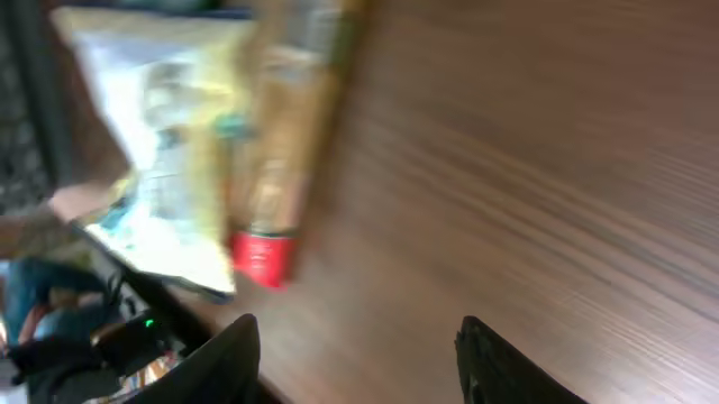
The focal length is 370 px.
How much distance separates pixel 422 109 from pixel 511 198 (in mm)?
69

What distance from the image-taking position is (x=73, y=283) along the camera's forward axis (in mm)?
1526

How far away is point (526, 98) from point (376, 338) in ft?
0.670

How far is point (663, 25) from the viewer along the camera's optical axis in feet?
0.465

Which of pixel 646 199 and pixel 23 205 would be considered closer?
pixel 646 199

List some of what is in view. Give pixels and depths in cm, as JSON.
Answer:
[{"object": "white-yellow packet", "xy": [157, 168], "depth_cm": 24.5}]

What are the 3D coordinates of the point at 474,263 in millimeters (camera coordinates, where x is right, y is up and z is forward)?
(71, -38, 219)

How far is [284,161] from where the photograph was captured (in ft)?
0.816

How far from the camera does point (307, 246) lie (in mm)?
302

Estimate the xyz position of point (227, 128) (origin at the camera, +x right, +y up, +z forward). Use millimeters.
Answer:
(-90, 50, 254)

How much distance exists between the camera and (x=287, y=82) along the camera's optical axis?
221mm

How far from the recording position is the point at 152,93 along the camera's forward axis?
0.717 feet

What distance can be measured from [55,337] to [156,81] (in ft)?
1.188

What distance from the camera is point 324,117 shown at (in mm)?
247

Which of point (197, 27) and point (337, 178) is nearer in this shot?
point (197, 27)

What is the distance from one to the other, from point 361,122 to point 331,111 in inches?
0.95

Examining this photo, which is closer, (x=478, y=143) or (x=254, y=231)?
(x=478, y=143)

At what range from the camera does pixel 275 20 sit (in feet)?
0.678
